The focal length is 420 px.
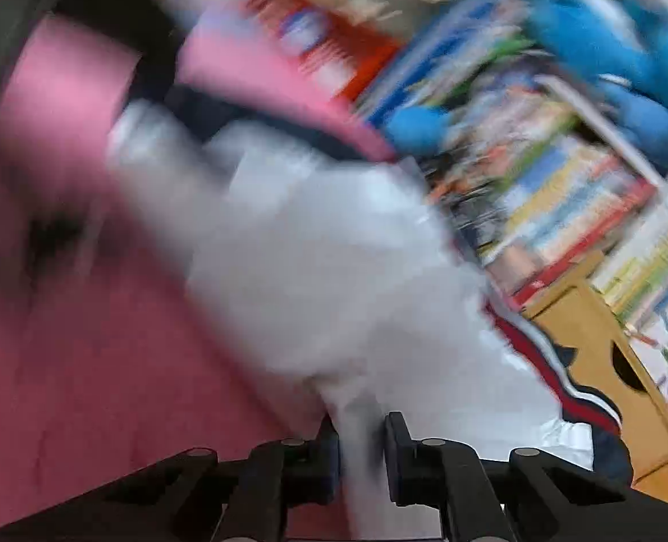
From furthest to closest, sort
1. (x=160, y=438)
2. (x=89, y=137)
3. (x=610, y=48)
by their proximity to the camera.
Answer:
(x=610, y=48), (x=89, y=137), (x=160, y=438)

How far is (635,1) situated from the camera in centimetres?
35.7

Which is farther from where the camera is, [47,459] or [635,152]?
[635,152]

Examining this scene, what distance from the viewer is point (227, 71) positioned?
466mm

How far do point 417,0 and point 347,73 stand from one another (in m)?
0.148

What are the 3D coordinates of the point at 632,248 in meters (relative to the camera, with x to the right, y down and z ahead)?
(0.360, -0.038, 0.433)

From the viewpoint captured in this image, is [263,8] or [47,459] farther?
[263,8]

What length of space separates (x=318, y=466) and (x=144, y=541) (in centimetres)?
4.4

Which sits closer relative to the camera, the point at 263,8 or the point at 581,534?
the point at 581,534

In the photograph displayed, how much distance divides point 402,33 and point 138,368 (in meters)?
0.537

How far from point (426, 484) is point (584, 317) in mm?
423

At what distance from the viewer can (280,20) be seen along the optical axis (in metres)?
0.632

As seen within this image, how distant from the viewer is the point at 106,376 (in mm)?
145

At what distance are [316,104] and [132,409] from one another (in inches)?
19.89

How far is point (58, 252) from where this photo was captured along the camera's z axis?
162 mm

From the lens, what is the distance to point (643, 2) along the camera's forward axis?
0.347 meters

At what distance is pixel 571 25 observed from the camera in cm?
40.7

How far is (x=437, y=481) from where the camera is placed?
0.272 ft

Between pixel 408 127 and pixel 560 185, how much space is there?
0.200m

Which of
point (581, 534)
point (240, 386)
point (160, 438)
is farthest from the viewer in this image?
point (240, 386)

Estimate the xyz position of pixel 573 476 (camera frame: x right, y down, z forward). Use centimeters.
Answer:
(4.8, 4.0, 6.9)

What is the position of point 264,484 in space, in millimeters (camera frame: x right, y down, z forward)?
(-14, 39, 72)

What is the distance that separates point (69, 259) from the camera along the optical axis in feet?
0.542
